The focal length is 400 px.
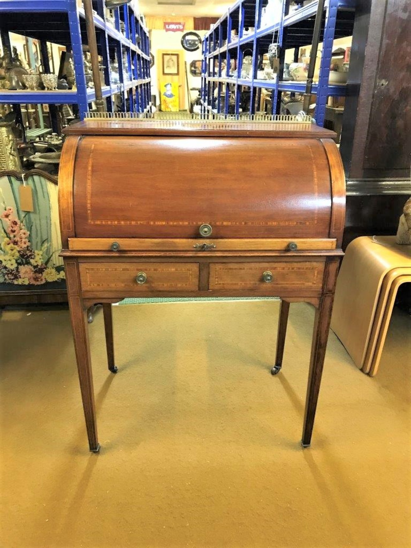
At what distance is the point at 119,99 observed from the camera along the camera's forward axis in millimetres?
5812

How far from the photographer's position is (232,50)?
233 inches

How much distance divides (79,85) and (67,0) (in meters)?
0.40

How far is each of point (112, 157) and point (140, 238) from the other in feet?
0.90

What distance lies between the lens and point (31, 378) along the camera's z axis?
2.03 metres

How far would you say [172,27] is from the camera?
10531 millimetres

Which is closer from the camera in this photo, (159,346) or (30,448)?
(30,448)

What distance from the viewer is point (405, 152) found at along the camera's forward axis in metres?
2.30

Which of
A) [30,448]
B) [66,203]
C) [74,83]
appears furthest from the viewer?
[74,83]

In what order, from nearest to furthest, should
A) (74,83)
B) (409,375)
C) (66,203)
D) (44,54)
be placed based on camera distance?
(66,203) → (409,375) → (74,83) → (44,54)

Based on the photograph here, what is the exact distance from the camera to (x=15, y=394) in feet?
6.29

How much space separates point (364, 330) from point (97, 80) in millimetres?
1715

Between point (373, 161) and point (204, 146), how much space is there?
1380 millimetres

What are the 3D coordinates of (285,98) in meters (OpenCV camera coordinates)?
(0.71, -1.54, 3.55)

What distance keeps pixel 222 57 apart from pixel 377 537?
7.11 m

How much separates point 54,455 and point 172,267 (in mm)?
927

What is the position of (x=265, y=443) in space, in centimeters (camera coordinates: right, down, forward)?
(25, 71, 168)

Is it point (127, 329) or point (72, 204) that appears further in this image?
point (127, 329)

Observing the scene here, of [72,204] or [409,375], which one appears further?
[409,375]

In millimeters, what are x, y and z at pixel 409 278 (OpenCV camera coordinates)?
(956, 20, 1889)

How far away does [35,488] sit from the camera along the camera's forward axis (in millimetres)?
1471

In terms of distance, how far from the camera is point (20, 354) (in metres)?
2.19

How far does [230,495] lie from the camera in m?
1.46
